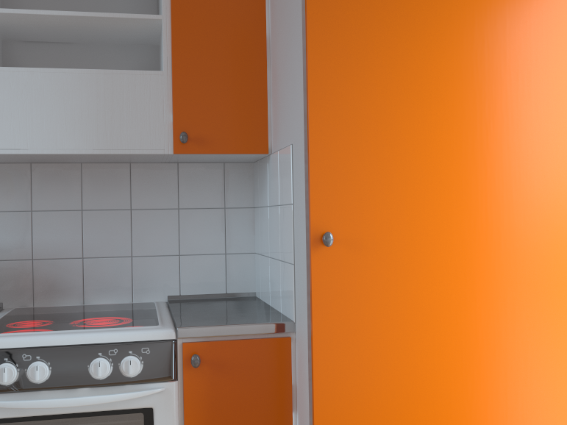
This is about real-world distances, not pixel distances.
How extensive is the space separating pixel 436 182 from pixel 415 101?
0.76 ft

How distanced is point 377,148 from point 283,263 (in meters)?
0.56

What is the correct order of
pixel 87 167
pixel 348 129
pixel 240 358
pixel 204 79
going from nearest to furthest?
pixel 348 129 → pixel 240 358 → pixel 204 79 → pixel 87 167

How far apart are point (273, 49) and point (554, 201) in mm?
1051

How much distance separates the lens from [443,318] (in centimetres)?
182

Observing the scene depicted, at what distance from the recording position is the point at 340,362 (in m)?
1.78

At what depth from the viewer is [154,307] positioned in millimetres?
2380

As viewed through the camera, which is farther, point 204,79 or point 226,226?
point 226,226

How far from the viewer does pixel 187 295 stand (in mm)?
2609

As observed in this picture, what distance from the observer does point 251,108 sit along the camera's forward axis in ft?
7.57

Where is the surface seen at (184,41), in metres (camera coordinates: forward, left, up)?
(2.26, 0.35, 0.59)

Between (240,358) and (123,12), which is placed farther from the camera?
(123,12)

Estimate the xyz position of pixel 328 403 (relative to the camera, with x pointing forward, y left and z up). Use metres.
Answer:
(1.77, -0.12, -0.52)

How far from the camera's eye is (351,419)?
5.84 feet

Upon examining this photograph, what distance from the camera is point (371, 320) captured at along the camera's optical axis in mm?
1789

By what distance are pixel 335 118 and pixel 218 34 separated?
2.39ft

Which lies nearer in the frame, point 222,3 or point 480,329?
point 480,329

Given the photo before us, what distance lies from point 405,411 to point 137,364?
774 millimetres

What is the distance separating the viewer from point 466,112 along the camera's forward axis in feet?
6.00

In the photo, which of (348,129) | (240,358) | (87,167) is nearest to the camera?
(348,129)

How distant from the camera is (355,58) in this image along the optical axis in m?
1.79

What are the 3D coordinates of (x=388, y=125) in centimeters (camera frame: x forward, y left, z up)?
(180, -29, 24)

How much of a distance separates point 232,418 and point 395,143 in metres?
0.95
